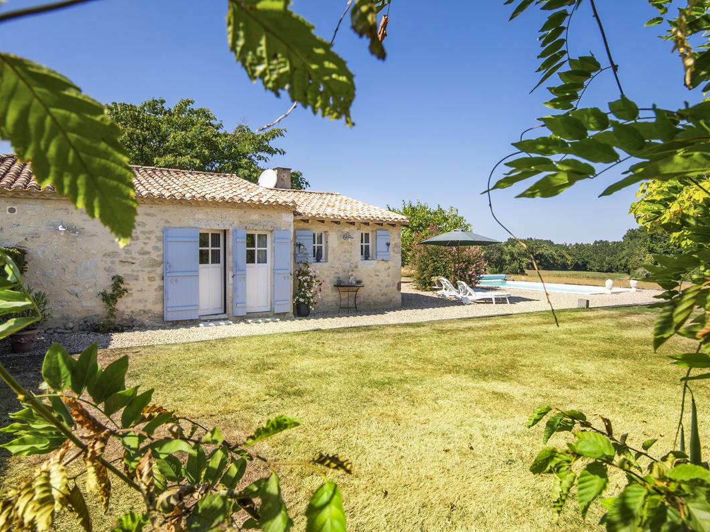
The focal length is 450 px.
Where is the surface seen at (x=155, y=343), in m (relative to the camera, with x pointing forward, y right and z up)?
(8.17, -3.71, -1.44)

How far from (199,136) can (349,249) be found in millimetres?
14102

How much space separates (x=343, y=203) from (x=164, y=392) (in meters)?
10.6

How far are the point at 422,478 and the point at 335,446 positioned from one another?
82 centimetres

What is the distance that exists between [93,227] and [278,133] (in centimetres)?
1763

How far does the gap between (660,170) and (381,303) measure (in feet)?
44.9

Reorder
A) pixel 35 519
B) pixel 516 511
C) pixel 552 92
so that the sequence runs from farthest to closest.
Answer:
pixel 516 511 → pixel 552 92 → pixel 35 519

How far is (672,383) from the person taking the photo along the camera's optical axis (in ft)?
19.8

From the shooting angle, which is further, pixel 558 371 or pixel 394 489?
pixel 558 371

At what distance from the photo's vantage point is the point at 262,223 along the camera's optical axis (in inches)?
450

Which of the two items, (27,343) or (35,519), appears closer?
(35,519)

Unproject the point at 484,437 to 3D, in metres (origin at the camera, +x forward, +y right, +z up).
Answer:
(4.22, 1.20, -1.60)

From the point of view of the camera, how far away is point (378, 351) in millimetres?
7855

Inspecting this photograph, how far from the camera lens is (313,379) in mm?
6021

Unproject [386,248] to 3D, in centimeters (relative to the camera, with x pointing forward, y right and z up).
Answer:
(1404, 96, 55)

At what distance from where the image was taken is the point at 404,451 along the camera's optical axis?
3.89 metres

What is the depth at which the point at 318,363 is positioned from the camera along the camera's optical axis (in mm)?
6951

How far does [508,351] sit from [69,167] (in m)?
8.35

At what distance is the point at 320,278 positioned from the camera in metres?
13.0

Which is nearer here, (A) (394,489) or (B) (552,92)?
(B) (552,92)

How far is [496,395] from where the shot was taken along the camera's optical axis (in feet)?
18.0

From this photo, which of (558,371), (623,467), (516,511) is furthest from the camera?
(558,371)

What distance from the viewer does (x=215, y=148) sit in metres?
24.2
